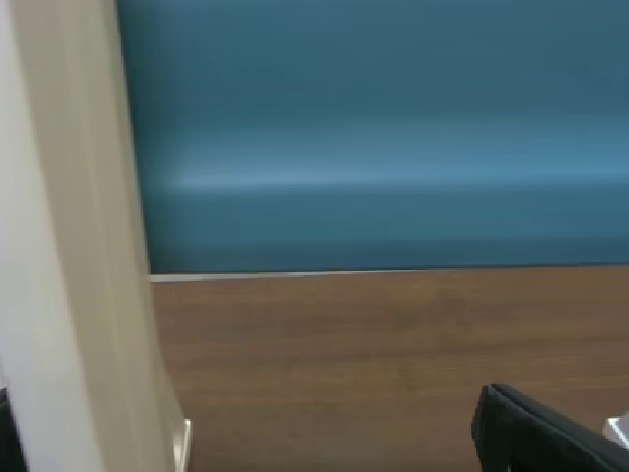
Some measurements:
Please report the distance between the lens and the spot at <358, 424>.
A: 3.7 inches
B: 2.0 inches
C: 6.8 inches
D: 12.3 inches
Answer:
D: 12.3 inches
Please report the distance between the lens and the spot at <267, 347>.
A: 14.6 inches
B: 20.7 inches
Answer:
A: 14.6 inches
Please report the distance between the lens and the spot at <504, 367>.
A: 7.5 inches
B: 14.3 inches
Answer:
B: 14.3 inches
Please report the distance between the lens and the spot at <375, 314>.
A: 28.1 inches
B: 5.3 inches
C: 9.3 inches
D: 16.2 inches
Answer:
D: 16.2 inches
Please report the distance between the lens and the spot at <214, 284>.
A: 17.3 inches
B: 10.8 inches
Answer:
A: 17.3 inches
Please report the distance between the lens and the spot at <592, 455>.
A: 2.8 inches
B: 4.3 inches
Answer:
A: 2.8 inches
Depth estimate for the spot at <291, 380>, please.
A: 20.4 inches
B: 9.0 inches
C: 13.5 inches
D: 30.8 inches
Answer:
C: 13.5 inches
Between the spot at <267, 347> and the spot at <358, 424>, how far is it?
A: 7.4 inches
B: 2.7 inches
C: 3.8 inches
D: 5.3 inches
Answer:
C: 3.8 inches
